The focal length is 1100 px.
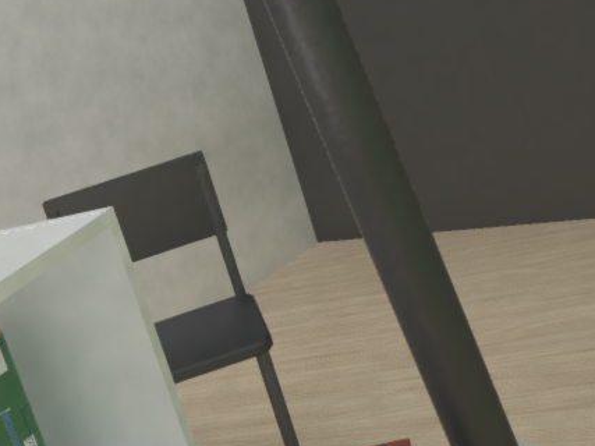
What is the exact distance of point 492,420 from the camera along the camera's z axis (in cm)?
80.1

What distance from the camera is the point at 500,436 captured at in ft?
2.637

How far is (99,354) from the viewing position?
0.789 metres

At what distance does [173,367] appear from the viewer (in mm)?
2470

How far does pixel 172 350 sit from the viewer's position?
2584 millimetres

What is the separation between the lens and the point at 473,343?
0.798 metres

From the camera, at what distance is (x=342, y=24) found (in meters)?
0.751

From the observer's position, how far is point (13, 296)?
798 millimetres
